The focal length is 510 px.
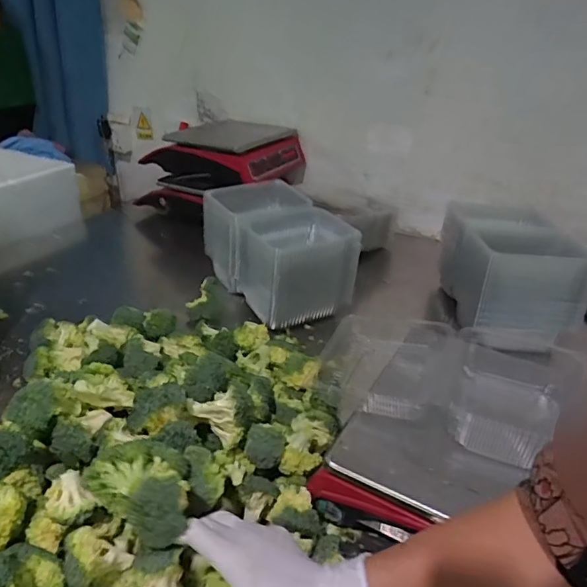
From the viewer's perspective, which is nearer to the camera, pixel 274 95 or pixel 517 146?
pixel 517 146

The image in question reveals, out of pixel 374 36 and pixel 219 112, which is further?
pixel 219 112

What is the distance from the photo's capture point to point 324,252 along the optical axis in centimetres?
86.3

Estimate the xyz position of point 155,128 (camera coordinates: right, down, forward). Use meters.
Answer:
(-0.458, -0.543, 1.679)

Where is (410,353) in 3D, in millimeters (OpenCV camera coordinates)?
(148, 76, 653)

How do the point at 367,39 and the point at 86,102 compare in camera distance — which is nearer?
the point at 367,39

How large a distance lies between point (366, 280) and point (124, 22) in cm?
120.4

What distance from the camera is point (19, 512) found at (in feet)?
1.283

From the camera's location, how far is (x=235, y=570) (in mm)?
384

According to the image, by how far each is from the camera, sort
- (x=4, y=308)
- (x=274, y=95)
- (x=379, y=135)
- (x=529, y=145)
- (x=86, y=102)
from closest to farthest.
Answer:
(x=4, y=308), (x=529, y=145), (x=379, y=135), (x=274, y=95), (x=86, y=102)

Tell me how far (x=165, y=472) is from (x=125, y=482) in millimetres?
41

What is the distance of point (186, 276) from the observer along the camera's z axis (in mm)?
1303

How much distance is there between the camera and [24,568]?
1.211ft

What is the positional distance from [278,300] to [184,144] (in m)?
0.565

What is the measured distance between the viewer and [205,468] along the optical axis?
459 millimetres

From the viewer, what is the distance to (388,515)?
49.4 centimetres

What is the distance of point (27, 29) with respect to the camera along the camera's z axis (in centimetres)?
173.6

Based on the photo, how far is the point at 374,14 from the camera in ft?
3.118

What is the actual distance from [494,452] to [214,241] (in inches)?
26.18

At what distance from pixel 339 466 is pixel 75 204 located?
1.131 metres

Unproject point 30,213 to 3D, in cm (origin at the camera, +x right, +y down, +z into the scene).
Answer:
(-66.3, -20.1, 125.9)

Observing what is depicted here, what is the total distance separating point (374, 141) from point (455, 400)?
0.835 metres

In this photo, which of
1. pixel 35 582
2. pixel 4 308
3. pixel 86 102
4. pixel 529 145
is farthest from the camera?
pixel 86 102
